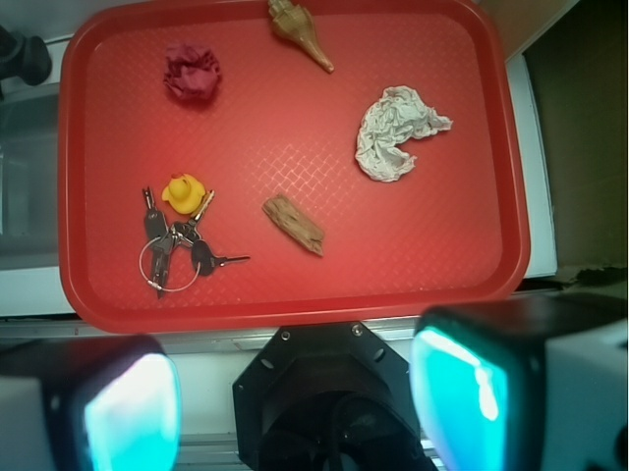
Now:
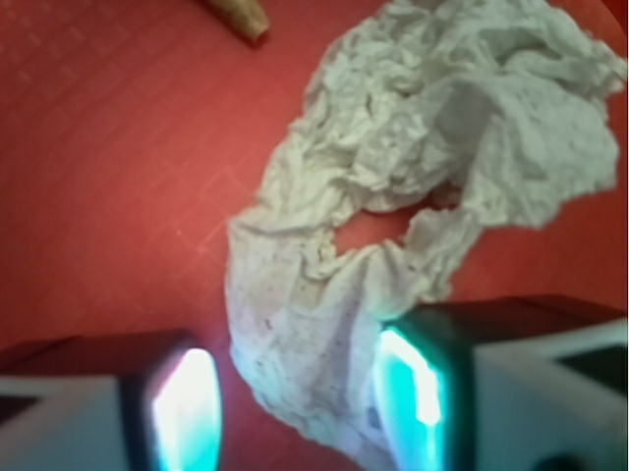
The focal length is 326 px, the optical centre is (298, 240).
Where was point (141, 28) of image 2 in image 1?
[302, 75]
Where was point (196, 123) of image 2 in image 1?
[319, 101]
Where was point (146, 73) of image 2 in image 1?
[305, 87]
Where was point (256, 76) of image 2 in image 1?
[334, 87]
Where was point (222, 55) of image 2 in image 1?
[325, 82]
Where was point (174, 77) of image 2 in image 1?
[312, 88]
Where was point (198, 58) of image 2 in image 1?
[318, 83]
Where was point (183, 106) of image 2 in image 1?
[315, 97]
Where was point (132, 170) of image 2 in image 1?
[303, 113]
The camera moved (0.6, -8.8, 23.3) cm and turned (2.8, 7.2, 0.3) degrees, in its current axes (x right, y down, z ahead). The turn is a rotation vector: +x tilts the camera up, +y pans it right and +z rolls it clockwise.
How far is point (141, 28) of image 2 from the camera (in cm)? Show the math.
Same point in image 1: (302, 75)
Lens distortion: too large to triangulate
Estimated depth ≈ 8.2 cm
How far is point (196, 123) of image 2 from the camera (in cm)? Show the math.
Same point in image 1: (319, 101)
Lens distortion: small
Corrected for the turn = (319, 101) rotated by (-2.8, -7.2, -0.3) degrees = (277, 119)
Disparity in x = 277 - 196 = 81 px
Pixels from centre = 277 - 298 = -21 px
Depth = (focal length × move right - pixels from centre × move ahead) / disparity = (326 × 0.6 - (-21) × 23.3) / 81 = (195.6 - (-489.3)) / 81 = 684.9 / 81 = 8.5 cm
